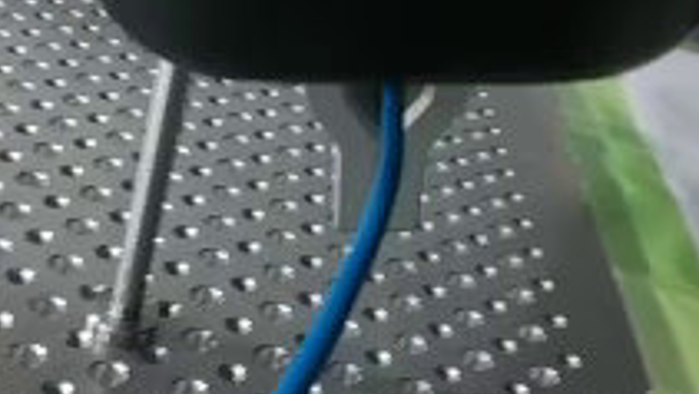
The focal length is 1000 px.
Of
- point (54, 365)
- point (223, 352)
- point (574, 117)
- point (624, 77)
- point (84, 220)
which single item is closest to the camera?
point (54, 365)

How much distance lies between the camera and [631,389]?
0.303 m

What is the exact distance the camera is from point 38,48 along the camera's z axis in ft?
1.292

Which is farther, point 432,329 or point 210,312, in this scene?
point 432,329

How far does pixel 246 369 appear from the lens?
26.1cm

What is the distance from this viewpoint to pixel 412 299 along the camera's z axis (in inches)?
12.32

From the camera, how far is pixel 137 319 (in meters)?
0.259

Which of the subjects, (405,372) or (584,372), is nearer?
(405,372)

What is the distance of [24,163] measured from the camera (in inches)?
12.41

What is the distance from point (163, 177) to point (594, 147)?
0.892 feet

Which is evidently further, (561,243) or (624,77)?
(624,77)

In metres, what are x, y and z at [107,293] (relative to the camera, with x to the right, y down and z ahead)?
(-0.066, 0.026, 0.272)

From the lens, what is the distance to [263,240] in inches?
12.46

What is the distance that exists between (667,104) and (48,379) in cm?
40.6

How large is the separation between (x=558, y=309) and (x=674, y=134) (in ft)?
0.712

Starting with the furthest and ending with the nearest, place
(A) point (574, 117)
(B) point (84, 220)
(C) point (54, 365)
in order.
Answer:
(A) point (574, 117), (B) point (84, 220), (C) point (54, 365)

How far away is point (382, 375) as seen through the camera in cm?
27.5

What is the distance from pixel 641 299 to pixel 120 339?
18.5cm

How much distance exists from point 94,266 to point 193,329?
0.035 m

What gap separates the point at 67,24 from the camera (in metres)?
0.419

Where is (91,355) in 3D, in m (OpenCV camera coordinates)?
(-0.064, 0.039, 0.248)

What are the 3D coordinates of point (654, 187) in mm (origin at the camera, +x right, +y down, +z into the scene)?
(132, -5, 443)

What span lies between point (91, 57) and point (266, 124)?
3.05 inches
